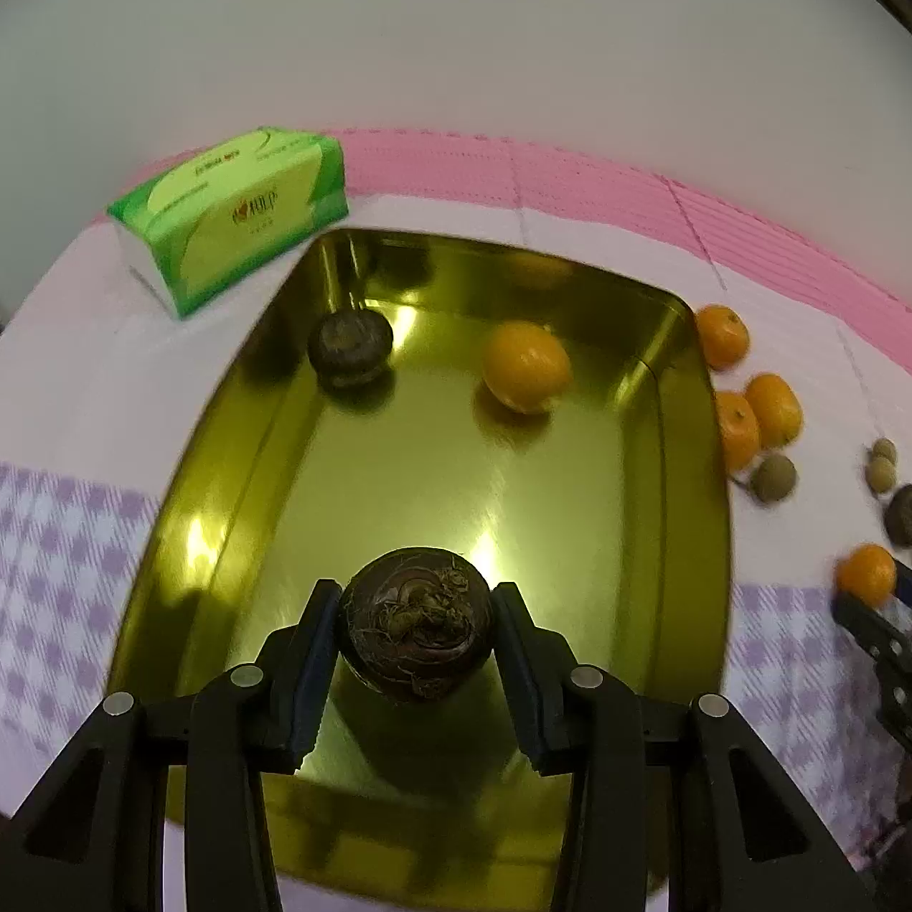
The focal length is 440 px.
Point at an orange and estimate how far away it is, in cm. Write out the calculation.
Pixel: (526, 362)
Edge pixels: (490, 339), (559, 394)
Apparent size = √((559 − 490)² + (394 − 339)²) = 88 px
Actual size ≈ 3.6 cm
Depth = focal length × actual size / apparent size = 440 × 3.6 / 88 = 18.0 cm
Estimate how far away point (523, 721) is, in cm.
7.4
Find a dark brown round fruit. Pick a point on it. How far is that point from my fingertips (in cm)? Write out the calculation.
Where the fingertips would meet: at (414, 592), depth ≈ 13.1 cm
Dark brown round fruit: at (414, 621), depth ≈ 9.5 cm
Forward = object depth − fingertip depth = 9.5 − 13.1 = -3.6 cm
Right of the fingertips ≈ 0.0 cm
Down from the fingertips ≈ -0.3 cm
Straight-line distance = √(forward² + right² + down²) = √((-3.6)² + 0.0² + (-0.3)²) = 3.6 cm
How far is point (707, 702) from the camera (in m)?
0.063
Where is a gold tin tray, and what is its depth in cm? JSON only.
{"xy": [598, 507], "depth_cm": 17.0}
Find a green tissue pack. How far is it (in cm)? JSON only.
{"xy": [227, 209], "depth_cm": 19.1}
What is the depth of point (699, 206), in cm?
29.4
